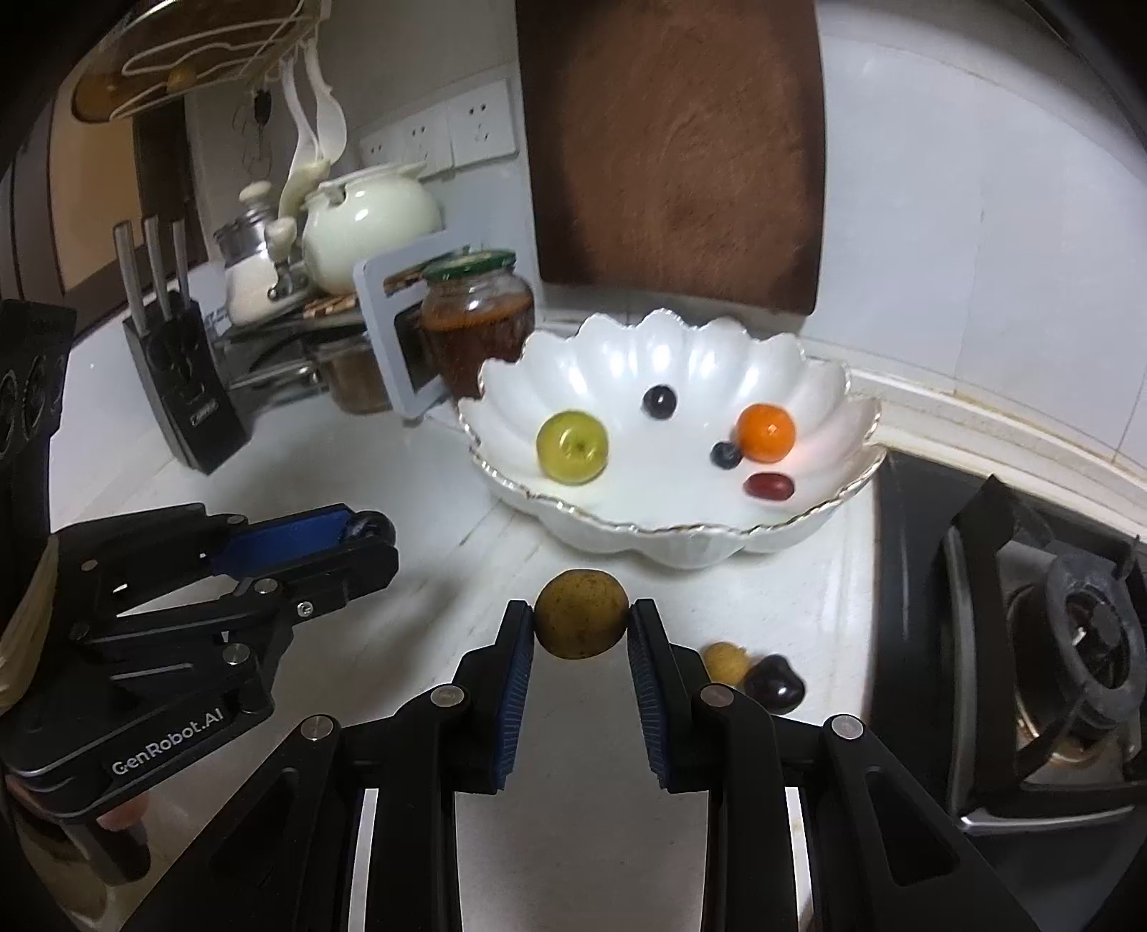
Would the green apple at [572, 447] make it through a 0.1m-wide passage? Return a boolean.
True
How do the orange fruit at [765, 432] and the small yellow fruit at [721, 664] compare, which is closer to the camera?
The small yellow fruit.
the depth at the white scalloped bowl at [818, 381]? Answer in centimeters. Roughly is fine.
About 31cm.
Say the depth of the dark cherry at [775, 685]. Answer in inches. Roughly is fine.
About 7in.
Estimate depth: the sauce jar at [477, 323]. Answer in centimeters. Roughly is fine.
About 33cm.
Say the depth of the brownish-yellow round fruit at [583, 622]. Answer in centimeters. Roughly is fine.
About 11cm.
